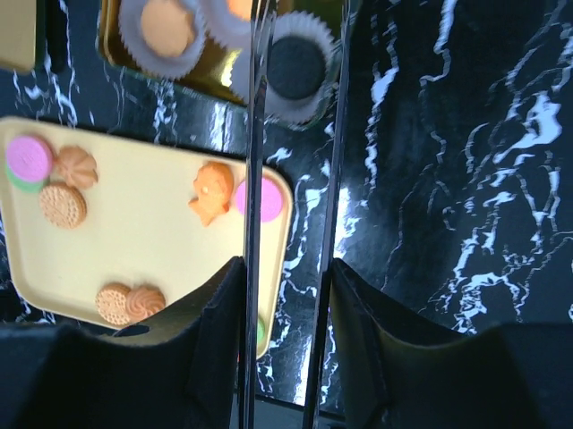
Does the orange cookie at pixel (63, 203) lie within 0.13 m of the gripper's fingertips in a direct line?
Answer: No
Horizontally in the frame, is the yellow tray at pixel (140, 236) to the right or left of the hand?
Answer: Left
